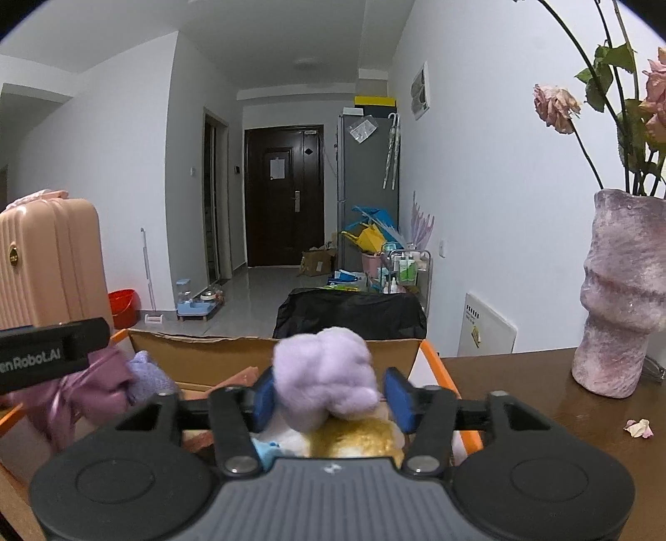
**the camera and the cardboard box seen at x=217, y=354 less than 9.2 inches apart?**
No

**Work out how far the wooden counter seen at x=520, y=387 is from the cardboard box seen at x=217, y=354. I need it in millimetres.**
344 millimetres

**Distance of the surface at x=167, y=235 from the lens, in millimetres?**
2319 millimetres

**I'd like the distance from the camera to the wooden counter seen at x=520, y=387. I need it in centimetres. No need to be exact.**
31 centimetres

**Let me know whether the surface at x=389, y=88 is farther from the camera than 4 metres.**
No

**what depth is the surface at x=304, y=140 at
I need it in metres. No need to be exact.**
4.05 metres

